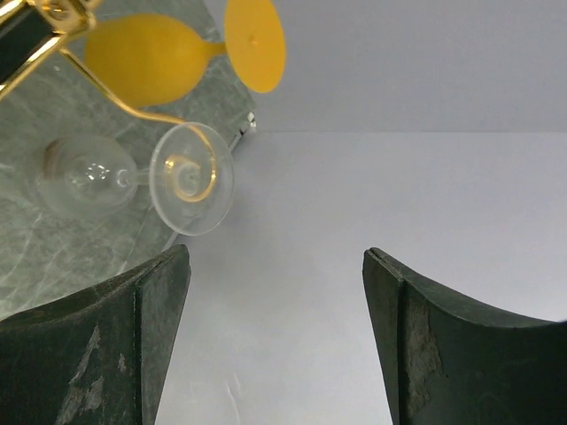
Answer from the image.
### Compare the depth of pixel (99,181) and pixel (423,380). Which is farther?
Pixel (99,181)

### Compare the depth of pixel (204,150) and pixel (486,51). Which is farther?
Pixel (486,51)

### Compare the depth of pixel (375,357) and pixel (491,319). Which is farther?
Pixel (375,357)

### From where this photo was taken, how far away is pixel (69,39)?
0.137 m

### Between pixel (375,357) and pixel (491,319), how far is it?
0.351 m

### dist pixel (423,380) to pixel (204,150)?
0.182 m

